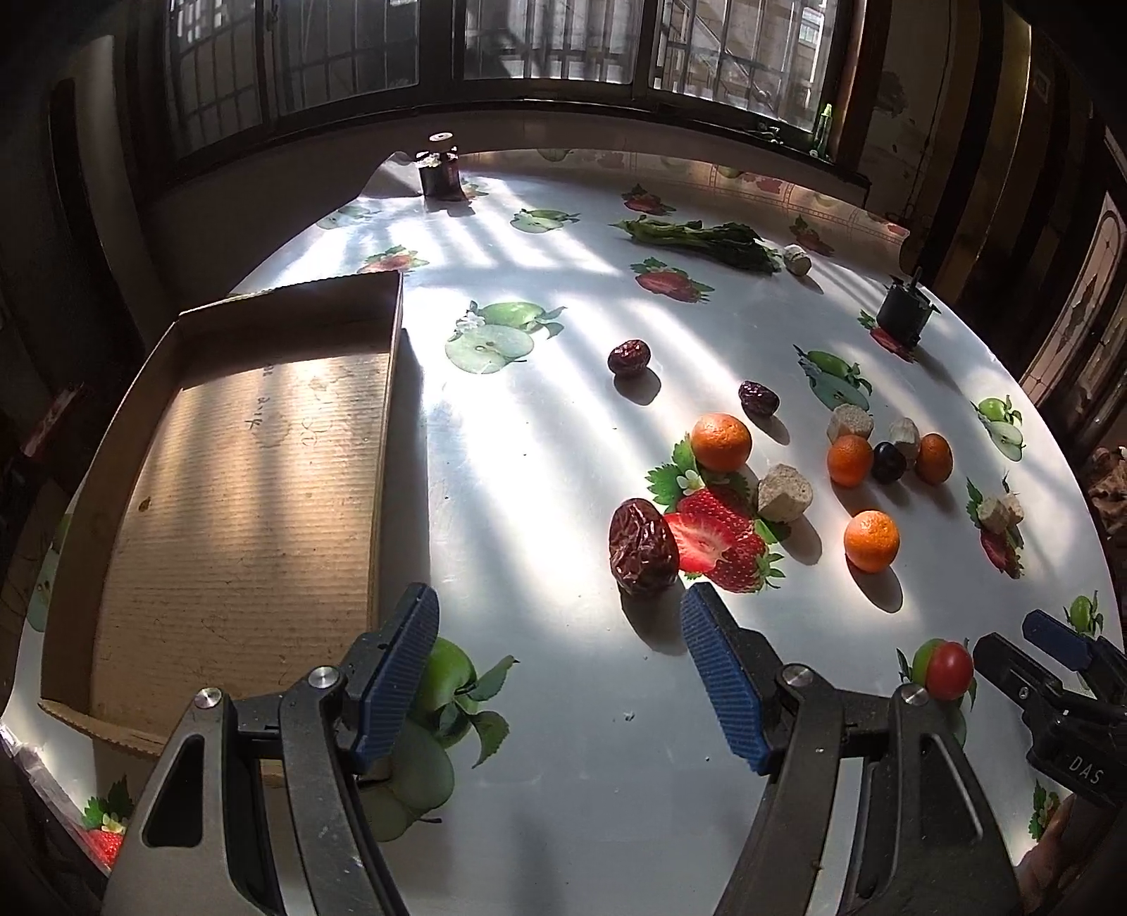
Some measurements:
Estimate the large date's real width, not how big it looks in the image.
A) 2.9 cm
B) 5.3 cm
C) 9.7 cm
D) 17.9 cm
A
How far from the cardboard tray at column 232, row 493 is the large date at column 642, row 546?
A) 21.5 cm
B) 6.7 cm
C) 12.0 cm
A
